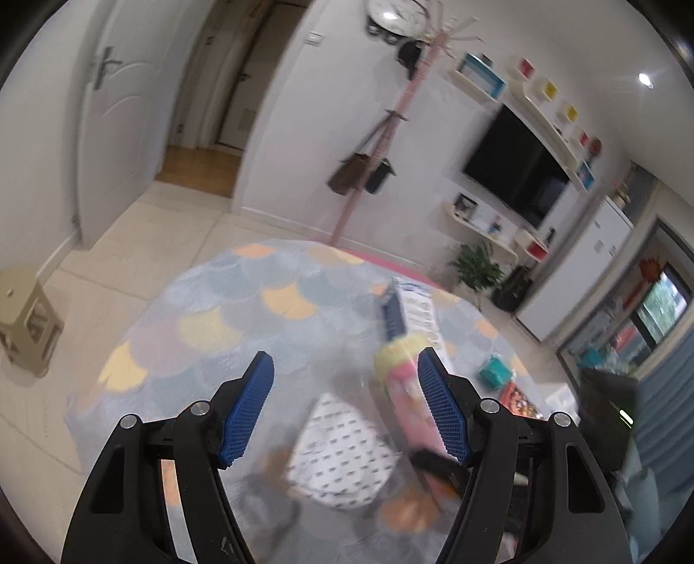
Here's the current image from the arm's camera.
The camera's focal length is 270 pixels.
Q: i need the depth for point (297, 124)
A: As far as I can tell, point (297, 124) is 1.34 metres from the camera.
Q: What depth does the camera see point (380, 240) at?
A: The camera sees point (380, 240) at a depth of 1.93 metres.
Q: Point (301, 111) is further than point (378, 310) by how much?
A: The depth gap between point (378, 310) and the farther point (301, 111) is 0.95 metres.
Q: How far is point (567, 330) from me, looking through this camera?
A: Seen from the camera, point (567, 330) lies at a depth of 2.19 metres.
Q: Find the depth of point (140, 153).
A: The depth at point (140, 153) is 1.18 metres.
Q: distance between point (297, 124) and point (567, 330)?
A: The direct distance between point (297, 124) and point (567, 330) works out to 3.23 metres.
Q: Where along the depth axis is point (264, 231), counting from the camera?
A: Seen from the camera, point (264, 231) lies at a depth of 1.67 metres.
